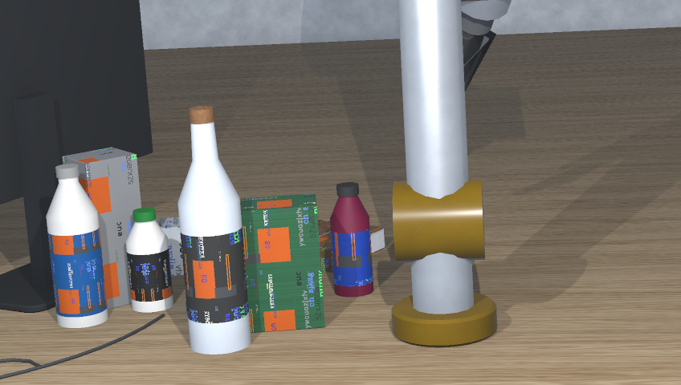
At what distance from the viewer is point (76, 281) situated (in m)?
2.121

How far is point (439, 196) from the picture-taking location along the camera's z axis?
6.406ft

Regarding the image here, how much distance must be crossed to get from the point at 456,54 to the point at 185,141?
57.37 inches

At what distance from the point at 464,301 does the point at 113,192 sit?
516 millimetres

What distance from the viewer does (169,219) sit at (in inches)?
93.79

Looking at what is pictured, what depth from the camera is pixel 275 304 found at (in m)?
2.061

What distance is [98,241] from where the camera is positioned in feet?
7.004

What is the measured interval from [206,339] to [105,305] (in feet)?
0.730

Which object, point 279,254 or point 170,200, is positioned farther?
point 170,200

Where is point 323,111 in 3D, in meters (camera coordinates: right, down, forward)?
(-0.038, -0.179, 3.571)

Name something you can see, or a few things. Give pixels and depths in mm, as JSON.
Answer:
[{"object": "bottle", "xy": [75, 253], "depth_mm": 2113}]

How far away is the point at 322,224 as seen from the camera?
8.064 ft

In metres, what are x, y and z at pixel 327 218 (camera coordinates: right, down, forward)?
(-0.021, 0.042, 2.627)

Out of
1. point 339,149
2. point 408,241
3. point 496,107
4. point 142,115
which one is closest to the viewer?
point 408,241

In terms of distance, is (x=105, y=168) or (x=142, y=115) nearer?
(x=105, y=168)

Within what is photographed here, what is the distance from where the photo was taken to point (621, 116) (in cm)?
329.8

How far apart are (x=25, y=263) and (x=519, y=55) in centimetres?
199.0

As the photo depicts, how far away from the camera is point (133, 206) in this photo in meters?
2.207
